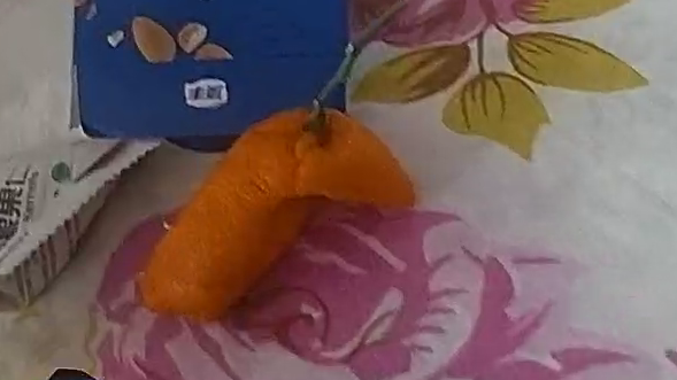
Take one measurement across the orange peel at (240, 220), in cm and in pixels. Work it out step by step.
Real span ≈ 7.5 cm
Opposite edges: (138, 281), (380, 138)
Span in pixels = √((380 - 138)² + (281 - 138)²) = 281 px
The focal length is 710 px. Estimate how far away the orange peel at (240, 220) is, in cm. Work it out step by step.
Depth = focal length × real span / span in pixels = 710 × 7.5 / 281 = 19.0 cm
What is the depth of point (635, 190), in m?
0.187
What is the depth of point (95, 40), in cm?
20.5
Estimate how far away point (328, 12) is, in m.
0.204
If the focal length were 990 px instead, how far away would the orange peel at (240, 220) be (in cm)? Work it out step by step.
Depth = focal length × real span / span in pixels = 990 × 7.5 / 281 = 26.4 cm
